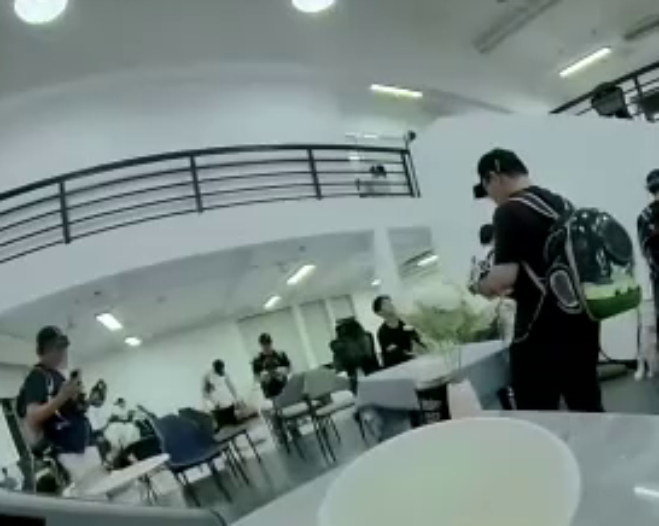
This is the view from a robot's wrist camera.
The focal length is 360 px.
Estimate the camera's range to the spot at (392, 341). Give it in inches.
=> Roughly 139.2 in.
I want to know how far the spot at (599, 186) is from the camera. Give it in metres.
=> Roughly 3.072 m.
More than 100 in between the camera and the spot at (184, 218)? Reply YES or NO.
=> YES.
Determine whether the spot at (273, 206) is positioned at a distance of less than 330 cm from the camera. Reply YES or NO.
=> NO.
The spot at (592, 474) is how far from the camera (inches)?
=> Roughly 12.3 in.
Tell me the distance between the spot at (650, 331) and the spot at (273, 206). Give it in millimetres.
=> Roughly 4289 mm.
